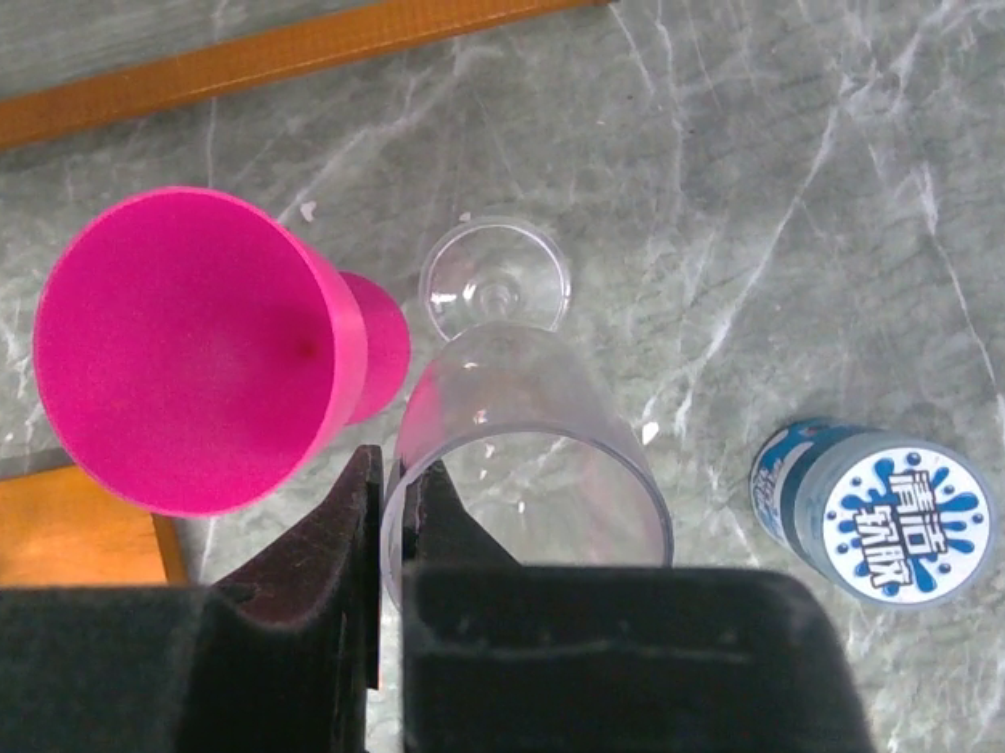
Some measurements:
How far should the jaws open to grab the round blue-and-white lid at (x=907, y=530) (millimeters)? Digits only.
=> 60
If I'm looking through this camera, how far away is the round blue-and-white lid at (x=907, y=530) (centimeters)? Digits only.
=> 25.2
